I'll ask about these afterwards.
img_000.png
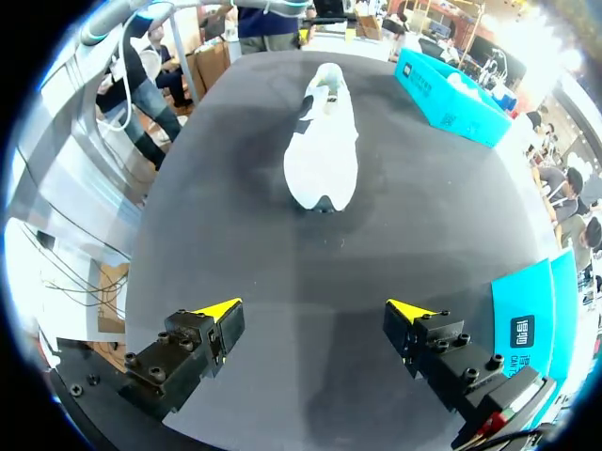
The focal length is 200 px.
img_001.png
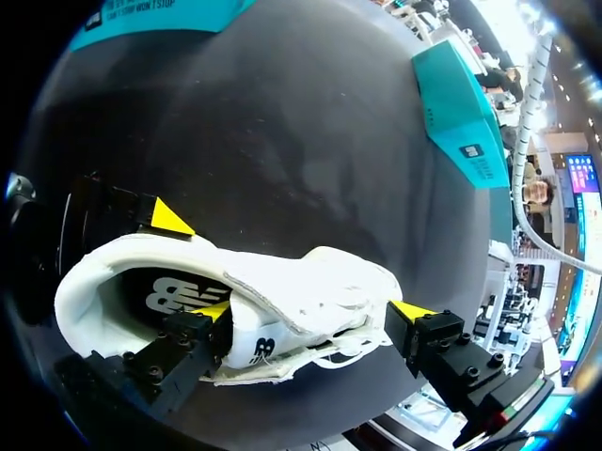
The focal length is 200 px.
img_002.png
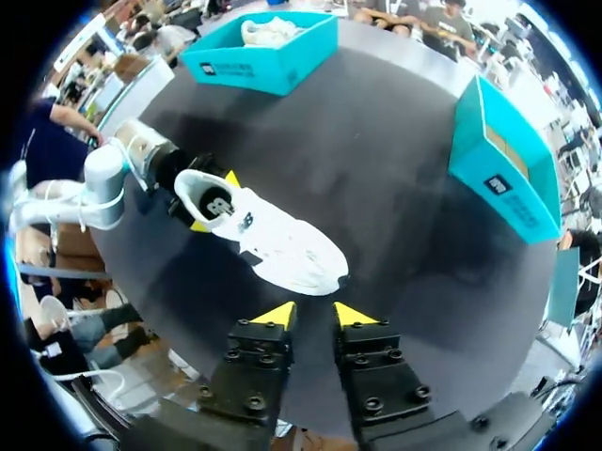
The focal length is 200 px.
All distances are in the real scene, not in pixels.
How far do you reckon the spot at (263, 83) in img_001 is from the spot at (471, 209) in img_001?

0.620 m

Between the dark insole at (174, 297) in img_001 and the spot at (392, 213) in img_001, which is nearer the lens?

the dark insole at (174, 297) in img_001

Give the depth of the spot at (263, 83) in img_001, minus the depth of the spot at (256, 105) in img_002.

-0.218 m

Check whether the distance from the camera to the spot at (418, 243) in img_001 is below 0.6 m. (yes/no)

yes

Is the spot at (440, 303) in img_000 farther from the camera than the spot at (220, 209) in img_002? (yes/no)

no

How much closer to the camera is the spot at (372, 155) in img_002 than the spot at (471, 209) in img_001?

0.105 m

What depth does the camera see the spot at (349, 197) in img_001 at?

0.229 m

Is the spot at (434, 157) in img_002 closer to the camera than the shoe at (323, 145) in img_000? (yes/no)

no

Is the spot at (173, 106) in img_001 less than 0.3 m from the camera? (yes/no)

yes

